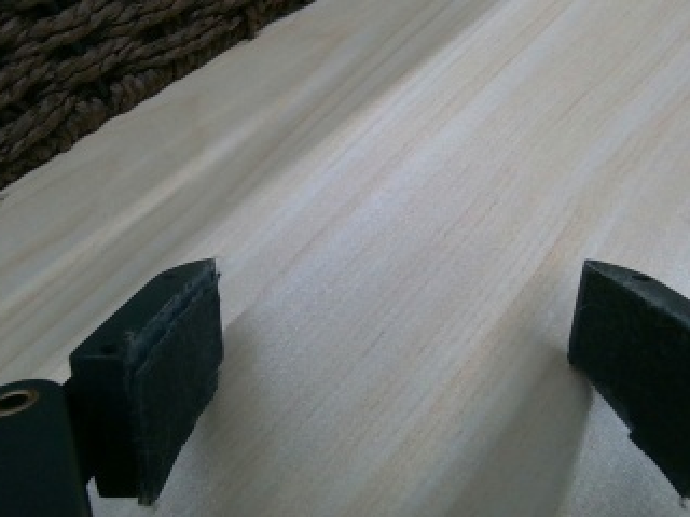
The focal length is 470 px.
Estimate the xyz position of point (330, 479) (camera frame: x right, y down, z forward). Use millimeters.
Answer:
(-3, 45, 94)

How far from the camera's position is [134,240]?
0.120 metres

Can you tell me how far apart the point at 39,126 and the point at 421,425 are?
0.398 feet

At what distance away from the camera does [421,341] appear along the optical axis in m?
0.107

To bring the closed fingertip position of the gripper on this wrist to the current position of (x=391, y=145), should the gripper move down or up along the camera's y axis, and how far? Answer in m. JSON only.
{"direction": "up", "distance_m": 0.040}

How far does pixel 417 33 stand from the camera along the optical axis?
0.520ft

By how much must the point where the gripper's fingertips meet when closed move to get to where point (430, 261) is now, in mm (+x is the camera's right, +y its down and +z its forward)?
(9, -7, 4)

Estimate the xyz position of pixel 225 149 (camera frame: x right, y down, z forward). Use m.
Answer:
(-0.034, -0.031, 0.134)

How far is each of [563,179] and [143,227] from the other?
0.114m

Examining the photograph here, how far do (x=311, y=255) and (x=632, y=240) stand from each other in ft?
0.273

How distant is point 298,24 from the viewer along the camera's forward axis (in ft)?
0.525

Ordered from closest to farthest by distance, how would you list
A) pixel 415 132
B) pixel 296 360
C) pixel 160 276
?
1. pixel 160 276
2. pixel 296 360
3. pixel 415 132

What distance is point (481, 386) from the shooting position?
0.102 m

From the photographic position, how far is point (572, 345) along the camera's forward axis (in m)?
0.102

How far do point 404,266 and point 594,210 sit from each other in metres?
0.055

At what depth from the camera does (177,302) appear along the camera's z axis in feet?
0.247

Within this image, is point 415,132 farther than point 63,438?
Yes

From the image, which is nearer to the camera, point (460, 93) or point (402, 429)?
point (402, 429)

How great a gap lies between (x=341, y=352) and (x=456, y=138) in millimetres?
72

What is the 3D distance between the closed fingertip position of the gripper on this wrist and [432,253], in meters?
0.014

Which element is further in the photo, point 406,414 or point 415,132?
point 415,132

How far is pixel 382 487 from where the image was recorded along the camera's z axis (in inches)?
3.66

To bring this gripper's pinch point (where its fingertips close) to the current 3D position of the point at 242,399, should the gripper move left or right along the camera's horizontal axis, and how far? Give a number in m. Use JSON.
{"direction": "left", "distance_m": 0.034}

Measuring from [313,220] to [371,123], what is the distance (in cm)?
3.8

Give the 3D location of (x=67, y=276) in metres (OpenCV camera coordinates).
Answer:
(-0.068, 0.004, 0.116)

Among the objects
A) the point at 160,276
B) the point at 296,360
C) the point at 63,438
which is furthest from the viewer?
the point at 296,360

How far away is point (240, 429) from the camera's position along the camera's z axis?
9.9cm
